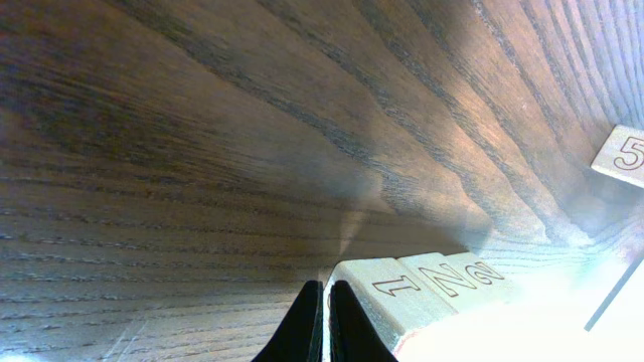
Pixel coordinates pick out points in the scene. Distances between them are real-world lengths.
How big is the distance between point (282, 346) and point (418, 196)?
0.073 meters

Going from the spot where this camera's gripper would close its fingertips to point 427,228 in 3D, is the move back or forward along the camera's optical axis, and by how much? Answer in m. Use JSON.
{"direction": "forward", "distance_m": 0.033}

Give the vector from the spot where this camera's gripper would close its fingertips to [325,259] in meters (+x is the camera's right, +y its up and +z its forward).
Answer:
(0.001, 0.009, 0.007)

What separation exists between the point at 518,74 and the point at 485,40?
0.028 m

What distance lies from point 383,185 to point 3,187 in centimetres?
8.5

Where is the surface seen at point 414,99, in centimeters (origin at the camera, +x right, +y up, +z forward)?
(2.5, 2.3, 9.1)

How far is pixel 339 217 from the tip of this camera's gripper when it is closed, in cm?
2.4

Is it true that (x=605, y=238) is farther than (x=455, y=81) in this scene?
Yes

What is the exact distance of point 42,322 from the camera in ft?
0.205

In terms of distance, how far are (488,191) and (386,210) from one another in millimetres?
64

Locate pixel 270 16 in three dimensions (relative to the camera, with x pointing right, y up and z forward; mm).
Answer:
(-10, 31, 60)

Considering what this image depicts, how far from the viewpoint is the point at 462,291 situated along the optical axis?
11.6 centimetres

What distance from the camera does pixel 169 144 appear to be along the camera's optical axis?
0.060m

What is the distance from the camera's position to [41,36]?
0.146ft

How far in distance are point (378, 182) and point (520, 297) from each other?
8.7 cm

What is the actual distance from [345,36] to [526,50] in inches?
3.07

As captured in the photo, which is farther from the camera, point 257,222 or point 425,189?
point 425,189

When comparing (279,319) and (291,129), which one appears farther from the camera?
(279,319)

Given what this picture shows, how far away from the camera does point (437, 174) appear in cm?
11.5

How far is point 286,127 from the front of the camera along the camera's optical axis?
73mm

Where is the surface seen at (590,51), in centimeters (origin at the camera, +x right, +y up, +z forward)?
(11.3, 5.6, 13.8)

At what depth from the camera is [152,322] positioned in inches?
3.01

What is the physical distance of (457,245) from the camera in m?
0.152

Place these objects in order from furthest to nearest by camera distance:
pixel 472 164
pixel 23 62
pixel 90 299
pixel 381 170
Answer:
pixel 472 164
pixel 381 170
pixel 90 299
pixel 23 62

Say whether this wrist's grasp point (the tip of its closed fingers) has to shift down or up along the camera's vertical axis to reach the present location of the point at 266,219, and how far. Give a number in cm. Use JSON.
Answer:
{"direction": "up", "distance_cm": 2.4}

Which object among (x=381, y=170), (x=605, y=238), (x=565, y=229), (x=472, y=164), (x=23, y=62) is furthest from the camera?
(x=605, y=238)

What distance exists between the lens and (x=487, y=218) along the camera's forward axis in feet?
0.515
